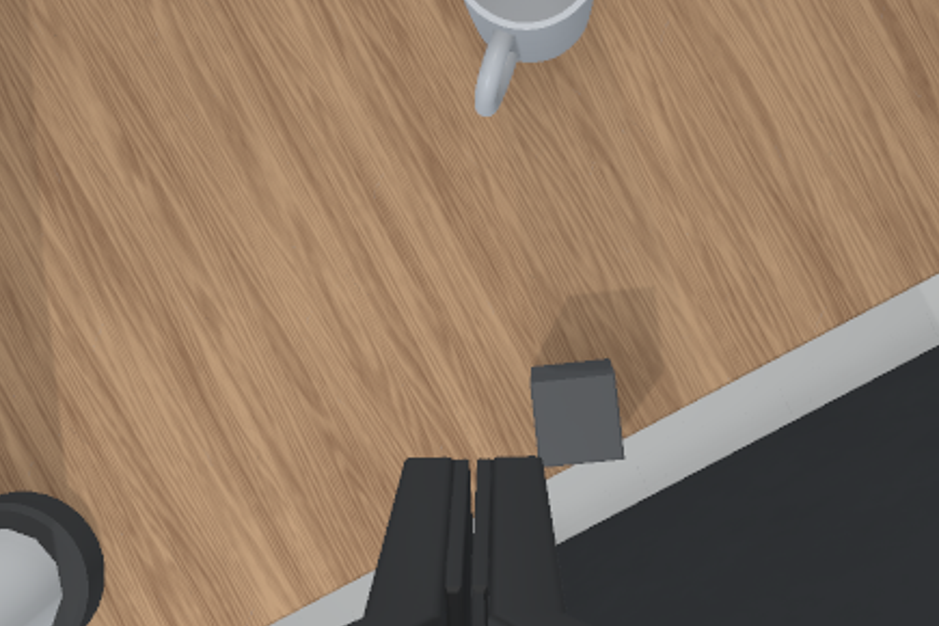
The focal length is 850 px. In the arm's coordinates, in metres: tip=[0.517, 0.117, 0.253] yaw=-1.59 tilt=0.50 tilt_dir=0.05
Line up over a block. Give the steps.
Block: at (577, 413)
Spot straight below the gripper: (532, 272)
Offset right in the picture ~ 0.022 m
Offset up in the picture ~ -0.065 m
Picture right, in the arm's axes = (cos(yaw), sin(yaw)) = (cos(-1.59), sin(-1.59)) = (-0.019, -1.000)
Picture up, in the arm's axes = (-sin(yaw), cos(yaw)) = (1.000, -0.019)
Move = offset right * picture right + offset up * picture up = 0.022 * (-0.019, -1.000) + (-0.065) * (1.000, -0.019) = (-0.065, -0.021) m
Target = tip + move = (0.517, 0.117) + (-0.065, -0.021) = (0.452, 0.096) m
Distance to move = sqrt((-0.065)**2 + (-0.021)**2) = 0.068 m
Lined up already (within 0.02 m)? 0.068 >= 0.02, so no
